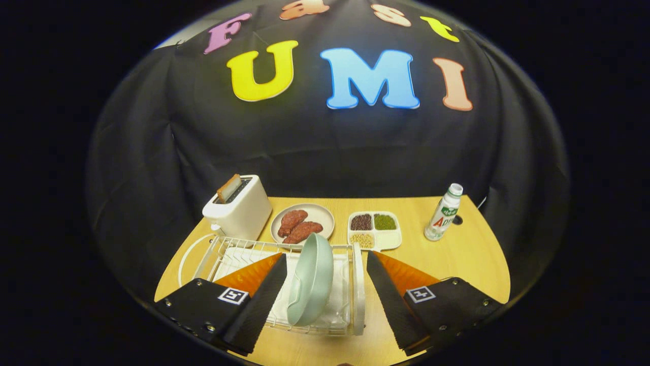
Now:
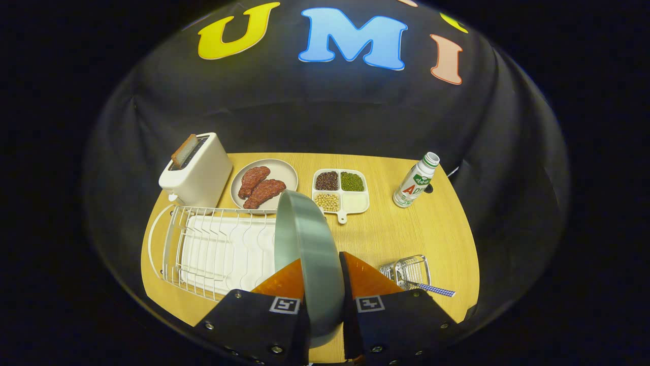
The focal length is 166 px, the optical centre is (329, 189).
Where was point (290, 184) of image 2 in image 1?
[327, 225]
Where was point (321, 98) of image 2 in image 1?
[351, 146]
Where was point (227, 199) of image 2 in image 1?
[267, 236]
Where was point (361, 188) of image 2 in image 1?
[394, 227]
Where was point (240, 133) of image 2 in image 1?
[279, 180]
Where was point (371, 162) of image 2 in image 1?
[401, 203]
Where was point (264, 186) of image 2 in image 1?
[302, 227]
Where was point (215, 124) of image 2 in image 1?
[256, 169]
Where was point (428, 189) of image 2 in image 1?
[457, 220]
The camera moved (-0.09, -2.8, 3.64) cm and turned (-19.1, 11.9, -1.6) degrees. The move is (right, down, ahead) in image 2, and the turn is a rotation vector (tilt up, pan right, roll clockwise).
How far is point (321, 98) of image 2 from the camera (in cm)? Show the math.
Same point in image 1: (351, 146)
Lens distortion: too large to triangulate
Depth by eye ~ 47.9 cm
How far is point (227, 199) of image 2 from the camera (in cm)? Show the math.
Same point in image 1: (267, 236)
Lens distortion: too large to triangulate
Depth by eye ~ 41.0 cm
